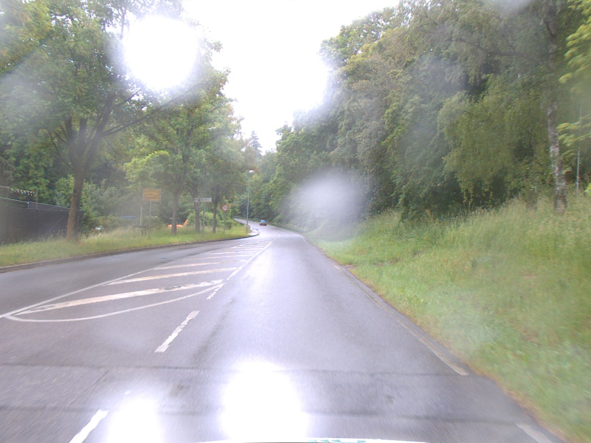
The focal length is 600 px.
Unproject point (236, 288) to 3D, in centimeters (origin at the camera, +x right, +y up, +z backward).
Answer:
(-130, -140, -1314)

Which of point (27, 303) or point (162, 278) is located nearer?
point (27, 303)

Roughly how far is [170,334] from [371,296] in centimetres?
549

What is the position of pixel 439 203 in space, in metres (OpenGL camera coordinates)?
(6.44, 0.76, -26.68)

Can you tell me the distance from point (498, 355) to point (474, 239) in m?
12.3

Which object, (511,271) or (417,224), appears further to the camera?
(417,224)

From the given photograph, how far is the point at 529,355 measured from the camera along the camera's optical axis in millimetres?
6837

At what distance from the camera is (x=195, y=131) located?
4689cm

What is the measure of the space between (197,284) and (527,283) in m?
7.06

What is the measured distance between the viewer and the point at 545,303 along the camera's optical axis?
1006cm

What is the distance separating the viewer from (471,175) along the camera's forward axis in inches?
920

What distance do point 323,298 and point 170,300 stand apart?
2954 millimetres

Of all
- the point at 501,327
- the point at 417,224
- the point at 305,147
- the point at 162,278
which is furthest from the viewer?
the point at 305,147

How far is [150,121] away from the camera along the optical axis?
28.2m

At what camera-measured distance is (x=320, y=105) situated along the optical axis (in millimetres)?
61525

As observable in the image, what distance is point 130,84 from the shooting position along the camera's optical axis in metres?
21.7

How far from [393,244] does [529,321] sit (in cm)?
1768

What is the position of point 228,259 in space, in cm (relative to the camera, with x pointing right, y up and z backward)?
(-249, -136, -2222)

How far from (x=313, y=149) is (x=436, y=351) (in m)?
48.9

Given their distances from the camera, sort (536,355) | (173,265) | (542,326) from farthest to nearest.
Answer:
(173,265) > (542,326) > (536,355)

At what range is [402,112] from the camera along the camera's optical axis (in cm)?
2868

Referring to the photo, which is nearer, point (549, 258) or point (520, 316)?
point (520, 316)

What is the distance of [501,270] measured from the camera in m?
13.5
